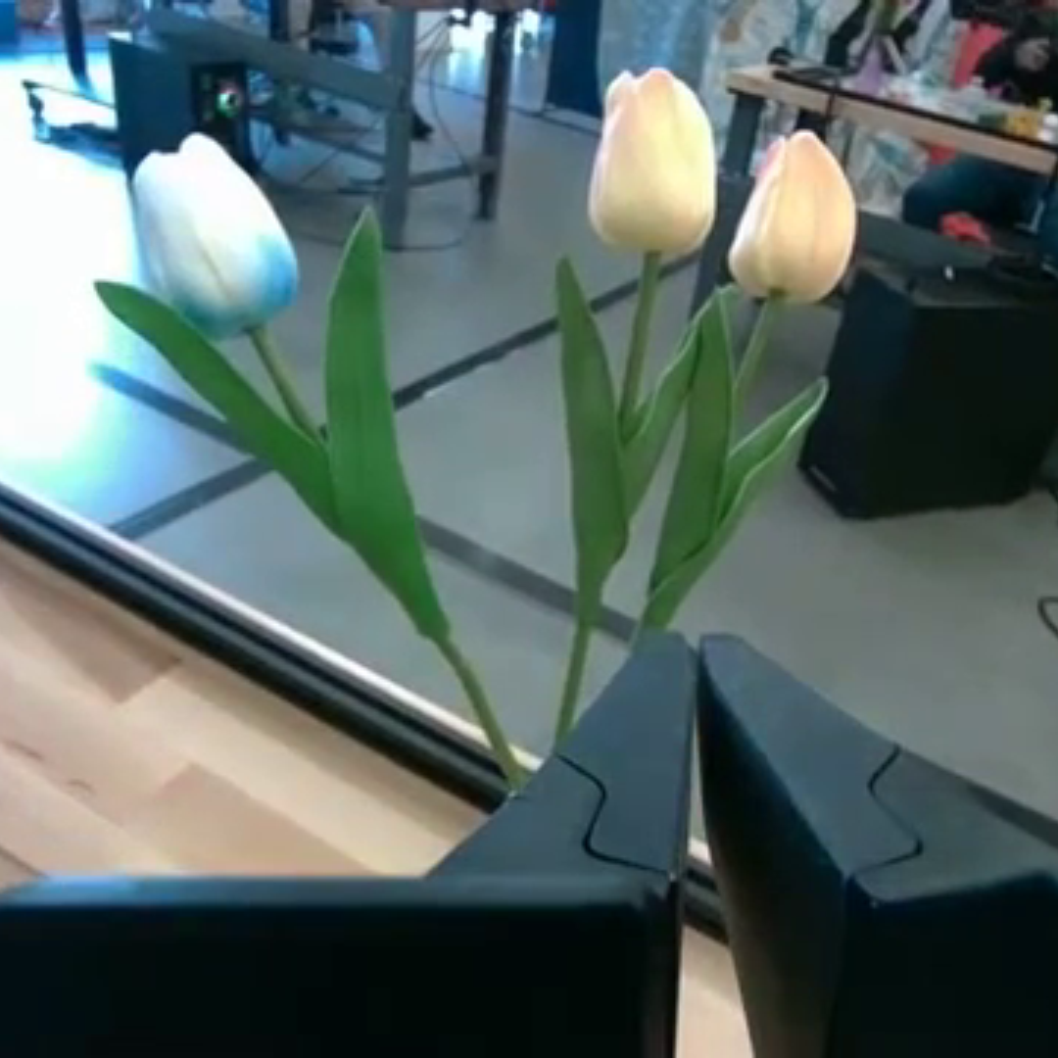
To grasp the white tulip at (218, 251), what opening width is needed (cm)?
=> 3.1 cm
